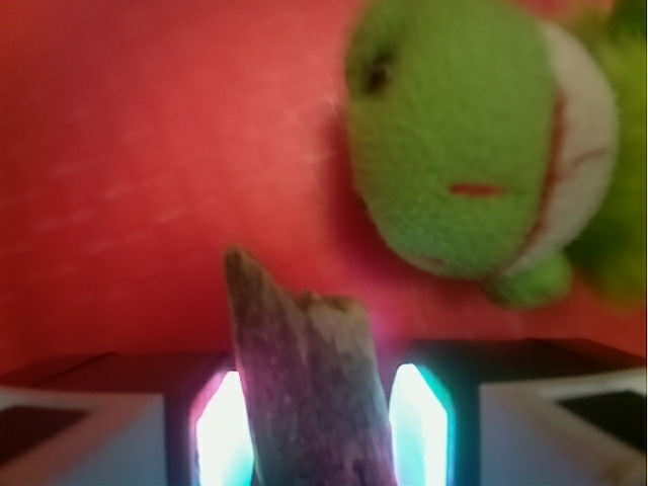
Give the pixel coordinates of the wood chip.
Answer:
(304,376)

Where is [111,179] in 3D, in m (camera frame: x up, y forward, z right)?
(0.014, 0.067, -0.040)

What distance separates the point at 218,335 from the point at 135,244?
0.025 m

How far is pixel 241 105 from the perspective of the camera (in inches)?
2.64

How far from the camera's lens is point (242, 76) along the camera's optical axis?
67mm

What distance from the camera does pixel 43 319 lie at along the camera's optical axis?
0.067m

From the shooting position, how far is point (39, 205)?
66 mm

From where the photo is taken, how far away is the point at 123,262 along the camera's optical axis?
67mm

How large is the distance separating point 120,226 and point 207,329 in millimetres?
28

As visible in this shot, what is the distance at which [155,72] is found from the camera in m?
0.066

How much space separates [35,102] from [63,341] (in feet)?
0.169

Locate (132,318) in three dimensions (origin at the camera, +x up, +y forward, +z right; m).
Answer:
(-0.015, 0.068, -0.036)

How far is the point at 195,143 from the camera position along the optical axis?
0.067 metres

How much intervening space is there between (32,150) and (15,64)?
0.82 inches

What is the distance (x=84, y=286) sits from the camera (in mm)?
67
